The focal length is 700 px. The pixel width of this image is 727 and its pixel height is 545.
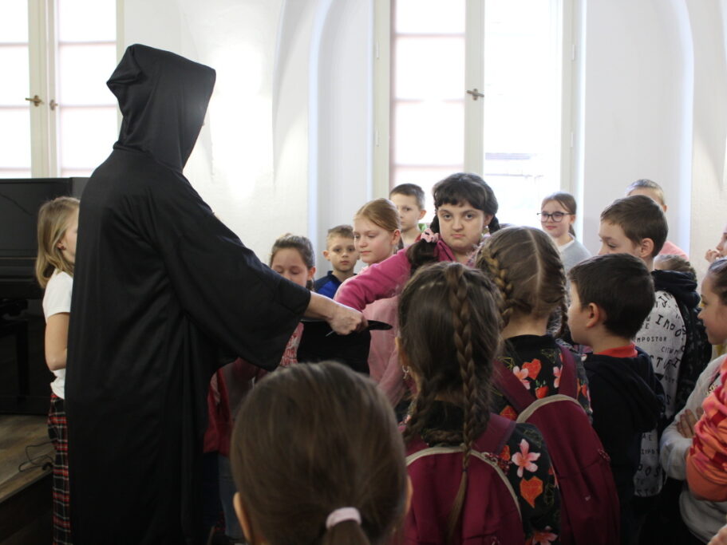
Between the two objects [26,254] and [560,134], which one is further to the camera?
[560,134]

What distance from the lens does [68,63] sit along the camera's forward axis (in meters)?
5.94

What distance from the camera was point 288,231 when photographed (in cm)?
537

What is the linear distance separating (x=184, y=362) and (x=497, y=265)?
0.91m

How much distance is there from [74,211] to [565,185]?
3984 millimetres

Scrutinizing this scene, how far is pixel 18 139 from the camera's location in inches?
237

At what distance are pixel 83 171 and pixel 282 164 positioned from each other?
1856 millimetres

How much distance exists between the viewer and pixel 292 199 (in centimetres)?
539

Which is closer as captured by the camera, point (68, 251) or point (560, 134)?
point (68, 251)

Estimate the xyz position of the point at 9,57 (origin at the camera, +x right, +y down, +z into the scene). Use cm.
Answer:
(-303, -184, 600)

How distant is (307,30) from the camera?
17.6 ft

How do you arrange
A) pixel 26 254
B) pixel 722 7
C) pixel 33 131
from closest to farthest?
1. pixel 26 254
2. pixel 722 7
3. pixel 33 131

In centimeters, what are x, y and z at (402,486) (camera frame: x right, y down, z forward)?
(5, 27, 88)

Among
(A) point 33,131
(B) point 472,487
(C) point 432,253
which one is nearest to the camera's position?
(B) point 472,487

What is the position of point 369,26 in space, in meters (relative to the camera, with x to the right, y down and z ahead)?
(0.05, -1.98, 5.62)

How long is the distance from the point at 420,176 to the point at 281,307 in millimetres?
3953

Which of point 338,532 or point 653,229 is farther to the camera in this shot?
point 653,229

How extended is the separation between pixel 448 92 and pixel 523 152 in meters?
0.80

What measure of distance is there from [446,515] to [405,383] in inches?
27.8

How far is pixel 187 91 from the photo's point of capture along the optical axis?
6.79 feet

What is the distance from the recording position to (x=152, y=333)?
193 cm

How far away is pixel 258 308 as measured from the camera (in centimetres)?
193

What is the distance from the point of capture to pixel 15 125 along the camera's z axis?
19.8 ft
